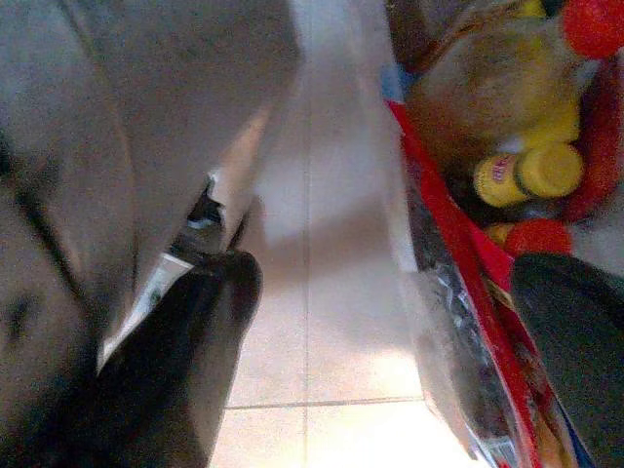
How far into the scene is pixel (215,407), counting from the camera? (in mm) Around 75 mm.
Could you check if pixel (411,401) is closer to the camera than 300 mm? no
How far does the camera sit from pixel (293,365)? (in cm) It's roughly 54.5 cm from the lens.
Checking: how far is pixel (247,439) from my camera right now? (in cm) It's roughly 53.0 cm from the lens.
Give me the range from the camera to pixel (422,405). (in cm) It's roughly 52.2 cm from the lens.
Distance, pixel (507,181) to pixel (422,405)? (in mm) Around 371 mm, point to point.
